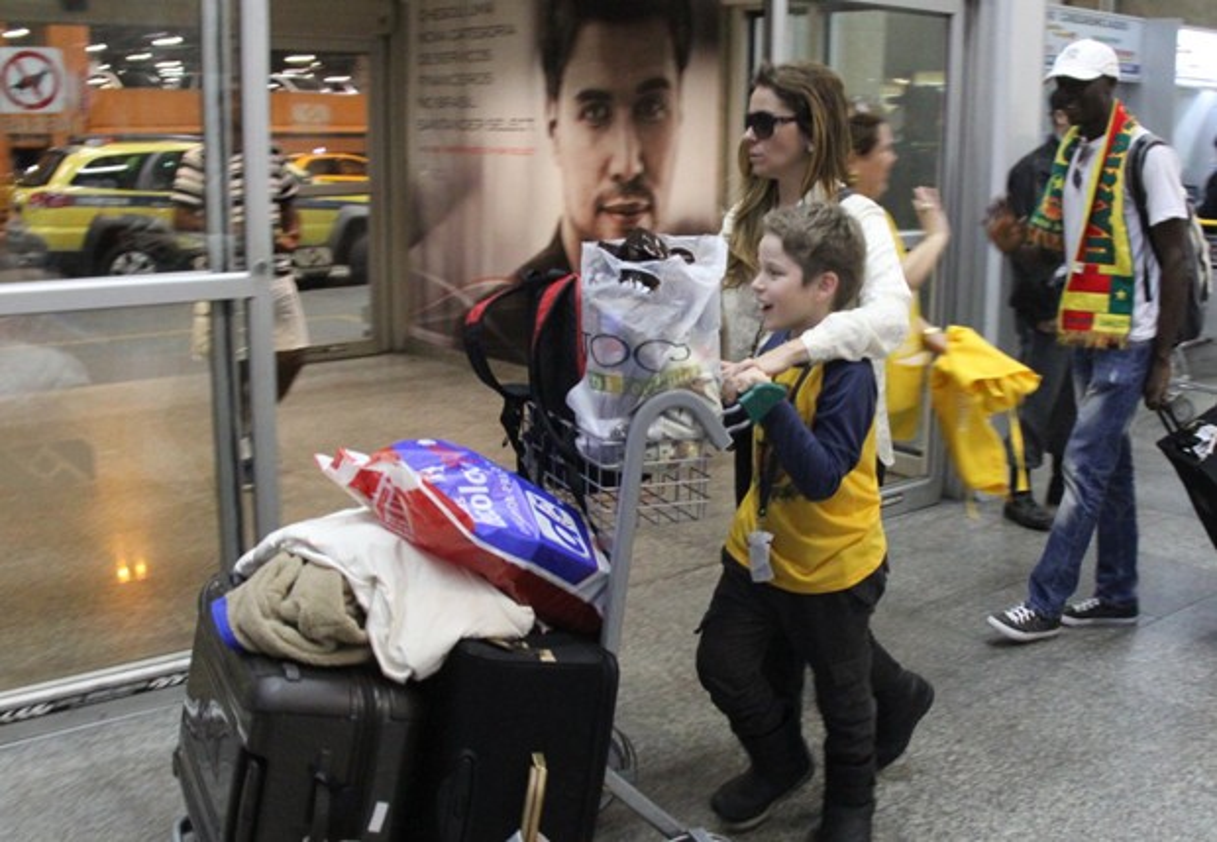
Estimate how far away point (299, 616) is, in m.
2.54
